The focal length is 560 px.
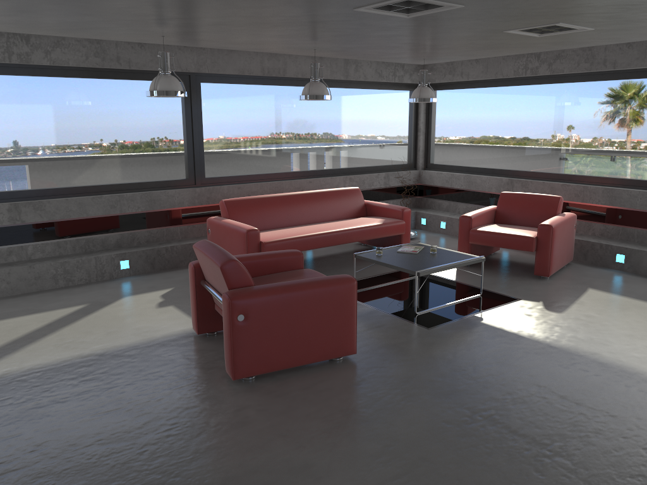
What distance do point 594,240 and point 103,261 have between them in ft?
20.2

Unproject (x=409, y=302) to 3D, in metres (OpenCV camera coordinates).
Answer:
(0.89, 0.62, 5.80)

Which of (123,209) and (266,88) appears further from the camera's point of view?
(266,88)

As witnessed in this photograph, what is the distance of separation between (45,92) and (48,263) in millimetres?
1946

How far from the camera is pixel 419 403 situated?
12.2ft

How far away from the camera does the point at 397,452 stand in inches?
125

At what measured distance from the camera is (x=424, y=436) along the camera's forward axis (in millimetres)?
3350

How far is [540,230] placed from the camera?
6.52 meters

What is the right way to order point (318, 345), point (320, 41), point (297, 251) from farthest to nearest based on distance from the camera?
point (320, 41) > point (297, 251) > point (318, 345)

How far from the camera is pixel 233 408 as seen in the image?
3.67m

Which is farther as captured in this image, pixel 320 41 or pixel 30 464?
pixel 320 41

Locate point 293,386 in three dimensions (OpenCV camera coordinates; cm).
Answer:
(-21, 102, 398)

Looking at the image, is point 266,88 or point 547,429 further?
point 266,88

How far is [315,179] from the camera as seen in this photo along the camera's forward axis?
28.4 feet

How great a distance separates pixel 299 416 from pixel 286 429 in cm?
17

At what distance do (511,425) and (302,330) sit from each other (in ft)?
5.11

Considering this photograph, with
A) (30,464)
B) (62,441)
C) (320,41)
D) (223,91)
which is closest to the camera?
(30,464)

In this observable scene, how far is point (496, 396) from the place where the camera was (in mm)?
3830

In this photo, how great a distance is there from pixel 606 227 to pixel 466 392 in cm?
469

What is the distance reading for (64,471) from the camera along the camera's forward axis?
3028 mm

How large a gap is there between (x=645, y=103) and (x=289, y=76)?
185 inches

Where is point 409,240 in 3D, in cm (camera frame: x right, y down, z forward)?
(119, -2, 780)

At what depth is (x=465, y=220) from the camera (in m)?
7.07
